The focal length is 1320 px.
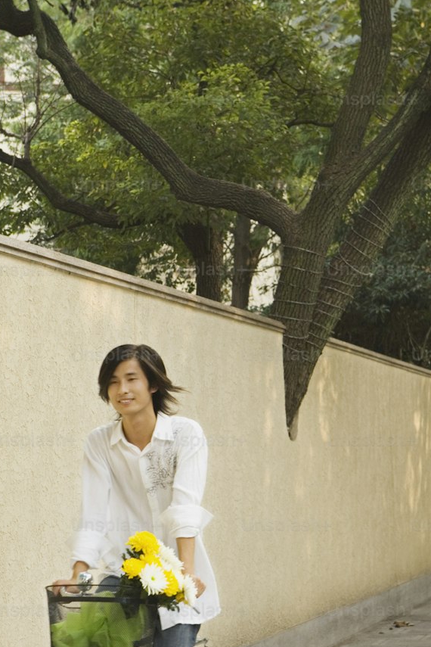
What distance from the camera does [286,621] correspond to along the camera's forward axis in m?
10.1

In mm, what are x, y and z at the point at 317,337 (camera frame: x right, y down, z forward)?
(820, 116, 10657)

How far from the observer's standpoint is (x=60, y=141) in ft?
57.2

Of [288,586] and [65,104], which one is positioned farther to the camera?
[65,104]

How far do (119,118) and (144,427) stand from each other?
6292 millimetres

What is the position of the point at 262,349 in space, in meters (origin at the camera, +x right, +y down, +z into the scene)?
(0.35, 0.20, 9.94)

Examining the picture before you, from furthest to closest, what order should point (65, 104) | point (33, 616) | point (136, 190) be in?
point (65, 104), point (136, 190), point (33, 616)

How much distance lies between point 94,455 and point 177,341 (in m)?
3.46

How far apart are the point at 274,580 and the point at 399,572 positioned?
174 inches

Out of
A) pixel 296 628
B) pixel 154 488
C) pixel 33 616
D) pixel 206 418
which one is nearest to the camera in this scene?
pixel 154 488

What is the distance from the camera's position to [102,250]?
17058 mm

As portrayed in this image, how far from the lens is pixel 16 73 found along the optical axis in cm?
2340

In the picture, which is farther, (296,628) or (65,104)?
(65,104)

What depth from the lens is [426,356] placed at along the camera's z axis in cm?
2060

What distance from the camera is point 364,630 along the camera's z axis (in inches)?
483

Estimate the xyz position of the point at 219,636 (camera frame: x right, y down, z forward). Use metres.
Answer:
(0.03, 2.06, 8.62)

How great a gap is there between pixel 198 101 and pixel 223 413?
5.44 metres

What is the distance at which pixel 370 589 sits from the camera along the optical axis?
1267cm

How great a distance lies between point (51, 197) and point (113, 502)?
952 cm

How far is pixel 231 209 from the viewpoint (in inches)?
427

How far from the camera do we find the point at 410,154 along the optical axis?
38.2 ft

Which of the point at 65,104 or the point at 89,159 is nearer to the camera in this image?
the point at 89,159

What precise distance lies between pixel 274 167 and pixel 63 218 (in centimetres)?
378
